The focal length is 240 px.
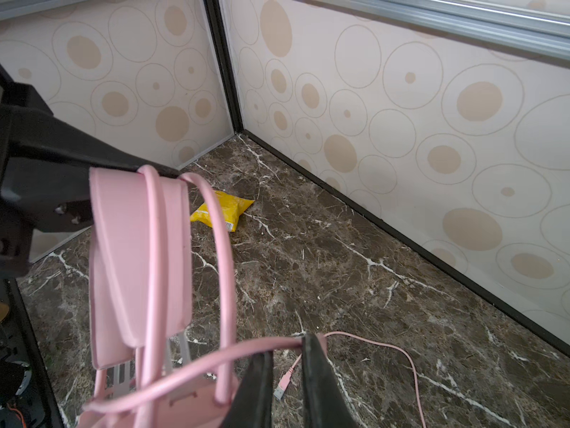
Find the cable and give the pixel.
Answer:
[391, 346]

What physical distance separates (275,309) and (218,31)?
715 mm

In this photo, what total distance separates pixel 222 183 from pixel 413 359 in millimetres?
620

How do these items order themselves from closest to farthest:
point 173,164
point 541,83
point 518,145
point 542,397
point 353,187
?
1. point 541,83
2. point 518,145
3. point 542,397
4. point 353,187
5. point 173,164

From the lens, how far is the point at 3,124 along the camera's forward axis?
120 millimetres

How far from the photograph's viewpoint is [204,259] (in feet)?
1.93

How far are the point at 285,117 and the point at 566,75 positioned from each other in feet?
1.84

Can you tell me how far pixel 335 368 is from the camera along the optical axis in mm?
451

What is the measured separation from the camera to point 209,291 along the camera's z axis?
543 mm

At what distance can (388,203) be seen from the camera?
0.62m

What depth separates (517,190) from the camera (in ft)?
1.30

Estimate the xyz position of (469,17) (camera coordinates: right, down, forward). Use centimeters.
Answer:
(23.4, -23.3, 29.8)

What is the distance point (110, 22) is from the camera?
20.76 inches

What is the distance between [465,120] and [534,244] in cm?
24.7

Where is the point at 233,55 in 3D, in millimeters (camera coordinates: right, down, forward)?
(-155, -448, 721)

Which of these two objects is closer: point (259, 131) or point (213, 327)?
point (213, 327)

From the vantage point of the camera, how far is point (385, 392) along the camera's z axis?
426 millimetres

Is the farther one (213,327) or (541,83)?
(213,327)
